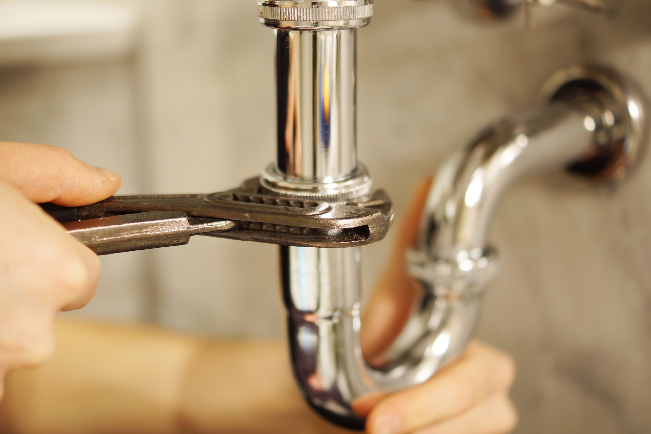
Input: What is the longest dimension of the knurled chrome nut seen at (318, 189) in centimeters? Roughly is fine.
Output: 4 cm
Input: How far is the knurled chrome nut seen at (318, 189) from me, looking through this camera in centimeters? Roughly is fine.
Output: 34 cm
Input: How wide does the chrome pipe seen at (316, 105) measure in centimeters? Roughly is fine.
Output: 3 cm
